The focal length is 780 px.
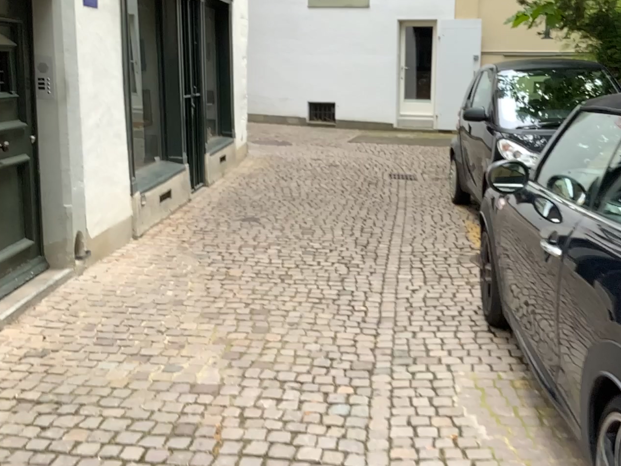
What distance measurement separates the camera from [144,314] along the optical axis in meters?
4.77

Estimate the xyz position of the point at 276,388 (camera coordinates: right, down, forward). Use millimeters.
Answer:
(-157, 728, 3733)

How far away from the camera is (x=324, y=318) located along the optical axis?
4761 millimetres

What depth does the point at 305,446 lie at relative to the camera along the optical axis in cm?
317

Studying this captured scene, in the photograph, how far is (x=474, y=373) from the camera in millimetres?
3899

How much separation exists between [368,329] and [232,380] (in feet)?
3.46

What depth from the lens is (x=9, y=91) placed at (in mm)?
4565

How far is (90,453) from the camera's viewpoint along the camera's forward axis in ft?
10.1

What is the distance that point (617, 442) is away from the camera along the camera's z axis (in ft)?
7.38

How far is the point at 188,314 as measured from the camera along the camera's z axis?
4781 millimetres

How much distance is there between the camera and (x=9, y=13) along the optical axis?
15.0 feet

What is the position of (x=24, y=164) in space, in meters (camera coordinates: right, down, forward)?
(-1.71, -0.41, 4.81)

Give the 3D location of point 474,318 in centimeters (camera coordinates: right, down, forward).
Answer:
(101, 52, 478)

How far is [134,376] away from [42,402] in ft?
1.46
